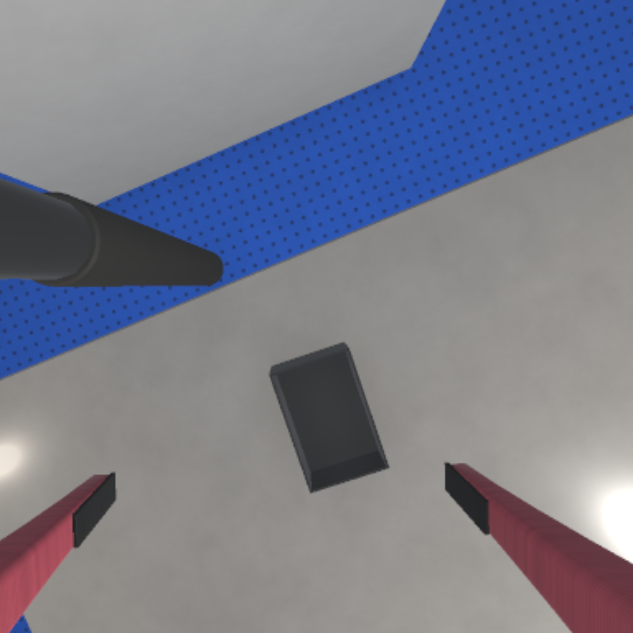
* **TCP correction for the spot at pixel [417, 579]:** 14.3 cm to the right; 23.4 cm down
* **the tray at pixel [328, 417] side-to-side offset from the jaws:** 5.1 cm to the right
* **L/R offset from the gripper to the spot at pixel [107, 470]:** 17.4 cm to the left
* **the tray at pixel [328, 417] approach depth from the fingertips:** 32.6 cm
